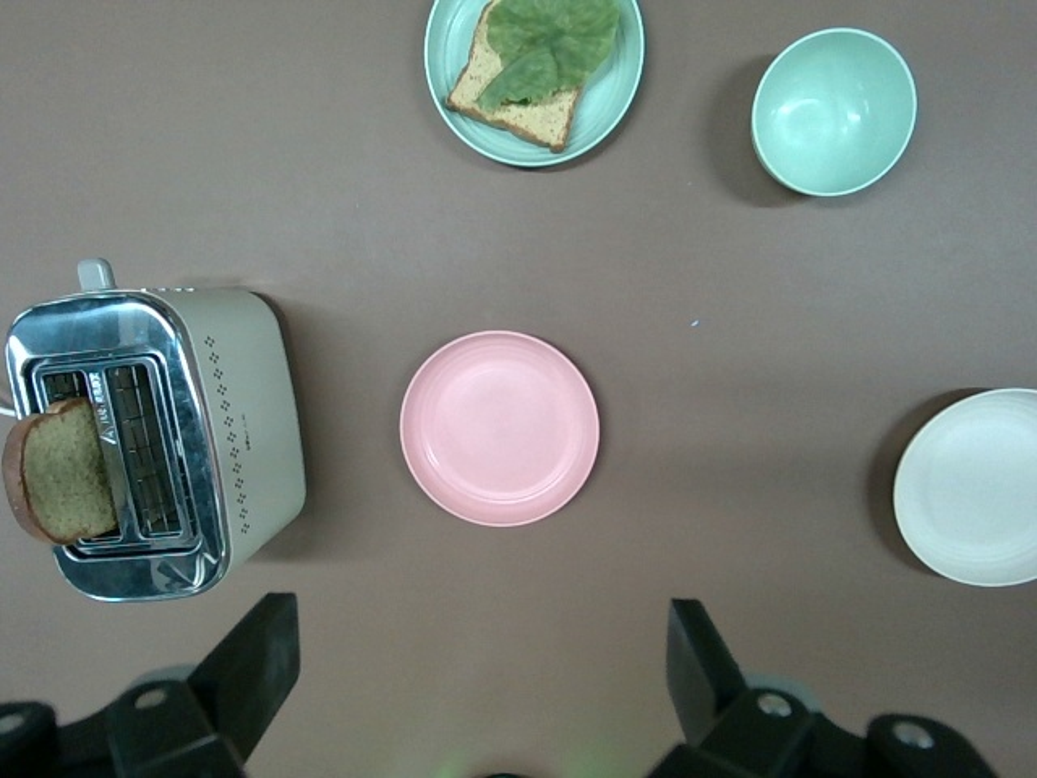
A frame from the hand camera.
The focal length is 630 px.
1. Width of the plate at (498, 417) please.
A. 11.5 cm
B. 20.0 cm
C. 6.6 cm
B. 20.0 cm
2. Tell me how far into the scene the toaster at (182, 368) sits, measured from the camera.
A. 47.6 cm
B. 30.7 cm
A. 47.6 cm
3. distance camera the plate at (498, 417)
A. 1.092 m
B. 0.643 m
B. 0.643 m
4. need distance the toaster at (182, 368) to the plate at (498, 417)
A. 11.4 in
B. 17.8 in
A. 11.4 in
